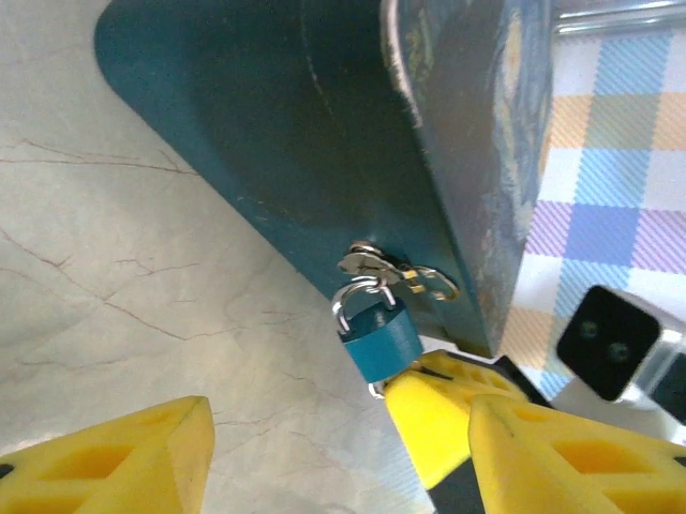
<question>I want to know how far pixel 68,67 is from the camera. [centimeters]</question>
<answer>About 9.0 centimeters.</answer>
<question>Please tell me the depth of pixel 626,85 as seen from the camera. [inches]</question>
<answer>About 25.2 inches.</answer>
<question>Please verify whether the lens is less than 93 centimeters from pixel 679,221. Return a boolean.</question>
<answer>True</answer>
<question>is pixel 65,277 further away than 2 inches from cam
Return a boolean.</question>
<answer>True</answer>
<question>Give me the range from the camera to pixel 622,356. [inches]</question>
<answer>About 6.9 inches.</answer>
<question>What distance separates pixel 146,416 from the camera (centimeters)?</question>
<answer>About 7.9 centimeters.</answer>
